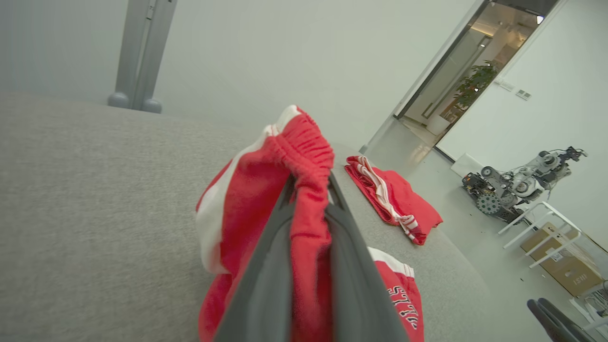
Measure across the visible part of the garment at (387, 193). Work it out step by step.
Actual span: about 19.7 cm
Edge pixels: (351, 156), (428, 234)
Apparent span = sqrt((428 - 351)^2 + (234 - 156)^2) = 110 px
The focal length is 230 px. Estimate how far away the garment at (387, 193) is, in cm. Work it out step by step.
Distance from the camera = focal length * actual span / apparent span = 230 * 19.7 / 110 = 41.2 cm
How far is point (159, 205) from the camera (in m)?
0.20
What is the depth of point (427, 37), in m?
0.90
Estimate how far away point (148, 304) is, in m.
0.14
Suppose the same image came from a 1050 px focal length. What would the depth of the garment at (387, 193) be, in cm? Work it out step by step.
Distance from the camera = focal length * actual span / apparent span = 1050 * 19.7 / 110 = 188.0 cm
